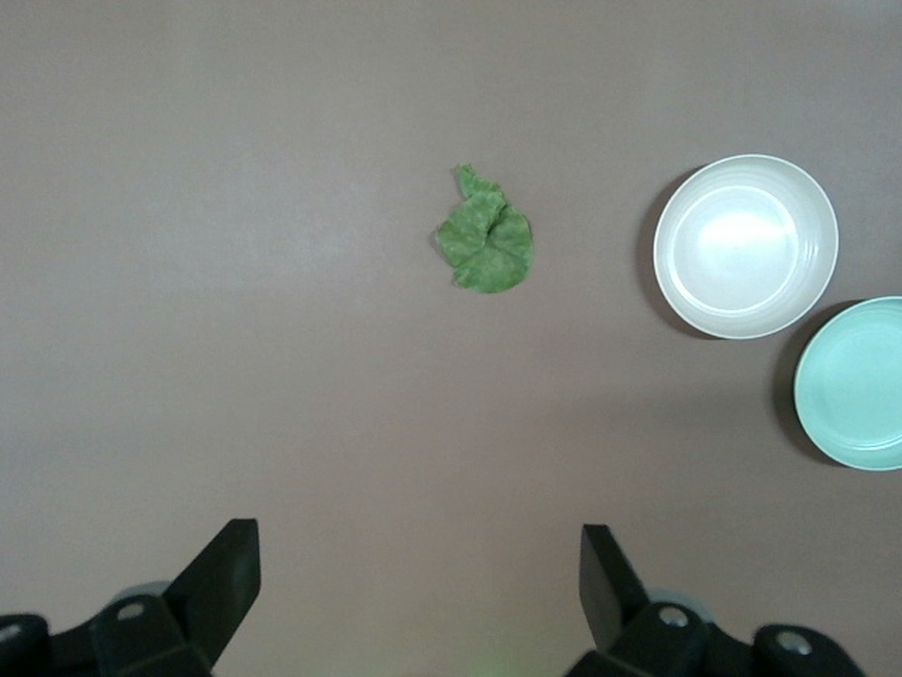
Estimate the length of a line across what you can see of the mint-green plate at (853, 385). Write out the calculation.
Real size ≈ 18.1 cm
Edges: (847, 309), (847, 466)
Apparent size = 466 - 309 = 157 px
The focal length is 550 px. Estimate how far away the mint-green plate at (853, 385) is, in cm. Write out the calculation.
Distance from the camera = focal length * real size / apparent size = 550 * 18.1 / 157 = 63.4 cm
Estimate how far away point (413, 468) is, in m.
0.66
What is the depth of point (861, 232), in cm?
60.9
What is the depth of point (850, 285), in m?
0.62
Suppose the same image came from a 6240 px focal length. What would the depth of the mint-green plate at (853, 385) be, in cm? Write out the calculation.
Distance from the camera = focal length * real size / apparent size = 6240 * 18.1 / 157 = 719.4 cm
